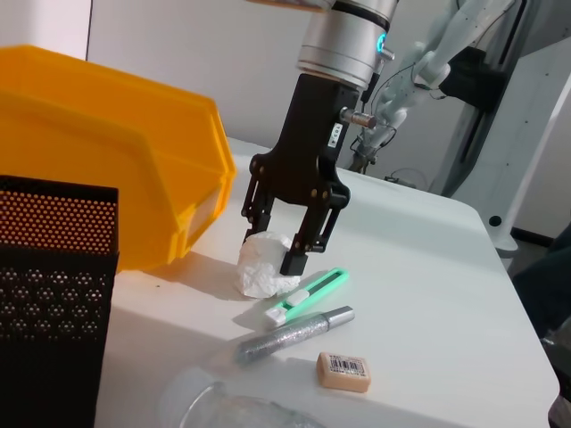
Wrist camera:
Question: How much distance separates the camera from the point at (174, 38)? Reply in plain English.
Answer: 78.2 cm.

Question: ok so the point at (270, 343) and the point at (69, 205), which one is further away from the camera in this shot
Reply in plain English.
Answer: The point at (270, 343).

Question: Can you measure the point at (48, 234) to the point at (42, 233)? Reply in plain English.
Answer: It's about 0.3 cm.

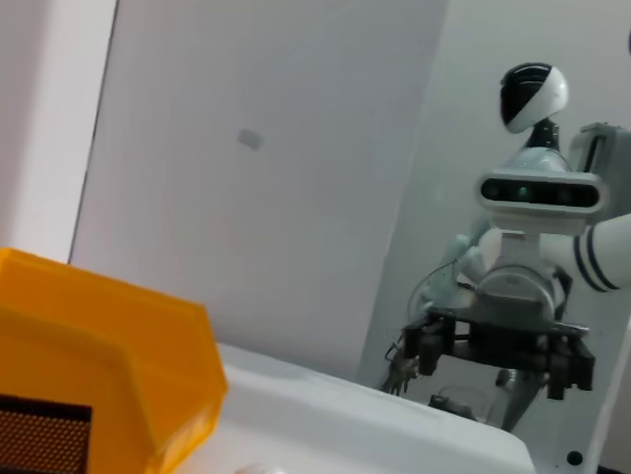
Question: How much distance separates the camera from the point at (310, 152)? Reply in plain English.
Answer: 85.7 cm.

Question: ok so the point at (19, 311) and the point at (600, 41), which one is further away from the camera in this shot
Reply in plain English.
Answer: The point at (600, 41).

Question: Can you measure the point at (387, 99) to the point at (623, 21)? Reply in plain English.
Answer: It's about 200.4 cm.

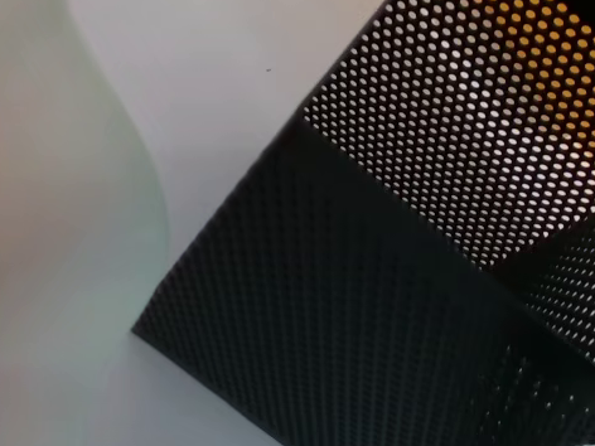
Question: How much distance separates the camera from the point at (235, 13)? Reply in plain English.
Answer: 24.9 cm.

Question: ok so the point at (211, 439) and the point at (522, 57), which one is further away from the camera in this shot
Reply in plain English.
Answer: The point at (211, 439).

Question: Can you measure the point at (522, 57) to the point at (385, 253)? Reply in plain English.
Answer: It's about 7.2 cm.

